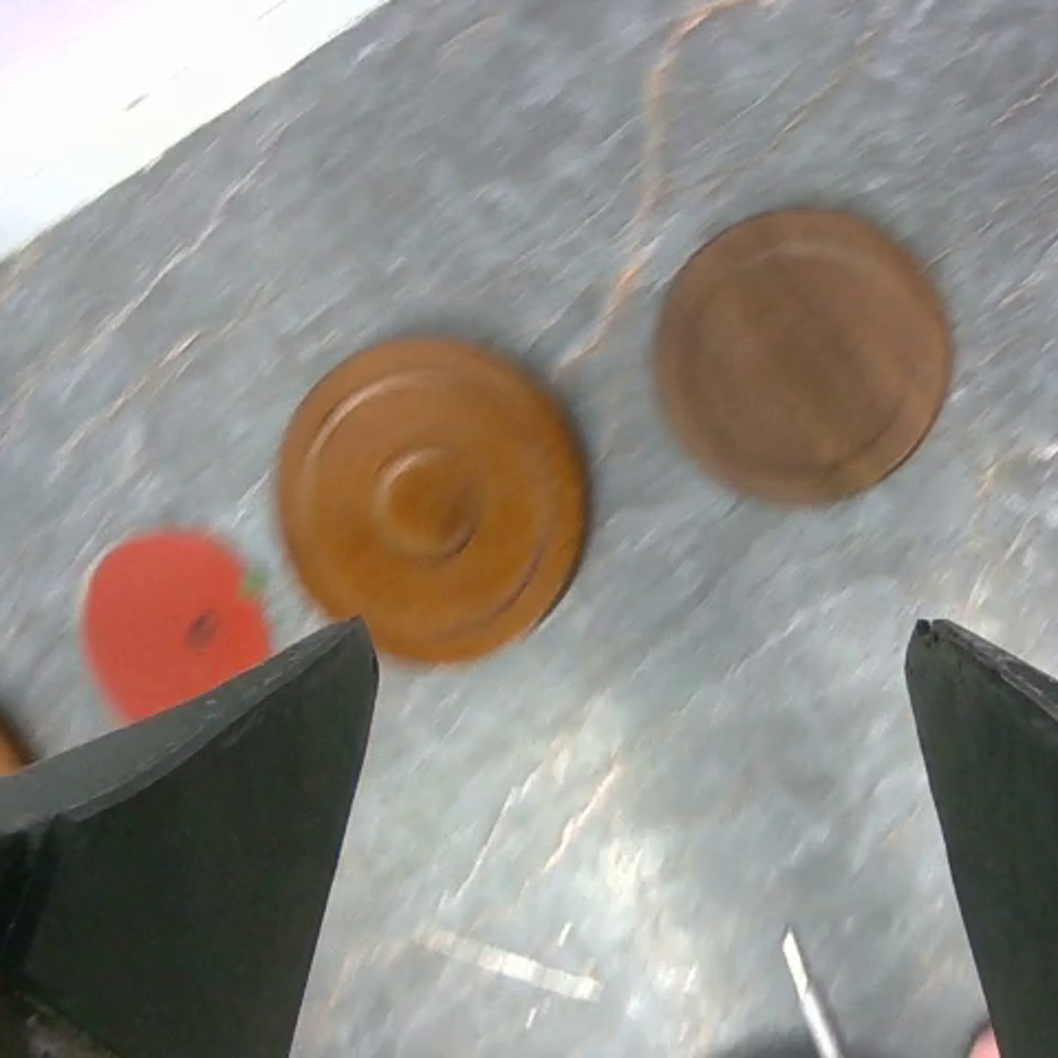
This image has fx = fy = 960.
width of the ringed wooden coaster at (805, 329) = 3.4 inches.
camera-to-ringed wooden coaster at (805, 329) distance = 11.4 inches.
